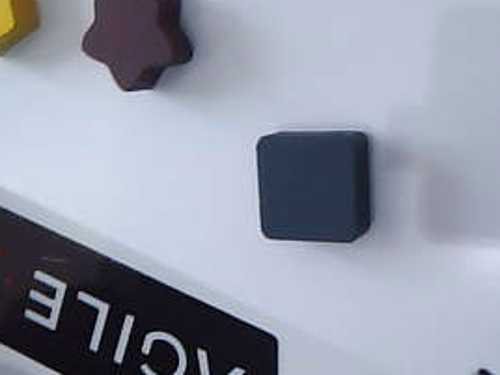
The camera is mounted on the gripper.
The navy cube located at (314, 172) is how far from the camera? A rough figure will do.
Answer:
0.25 meters
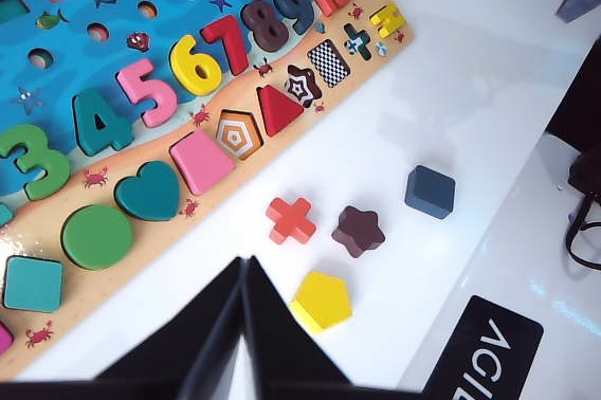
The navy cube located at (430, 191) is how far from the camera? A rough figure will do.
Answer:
0.37 meters
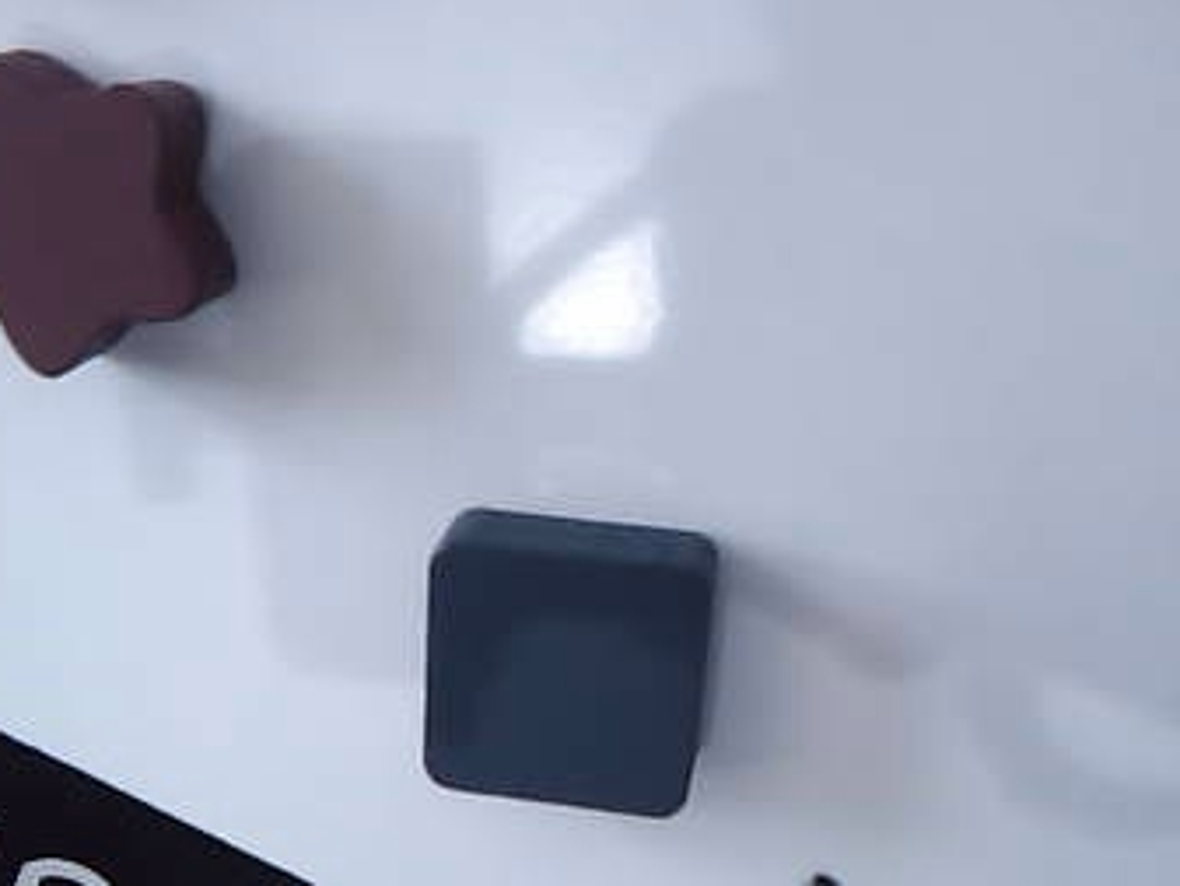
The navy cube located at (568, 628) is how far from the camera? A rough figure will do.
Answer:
0.17 meters
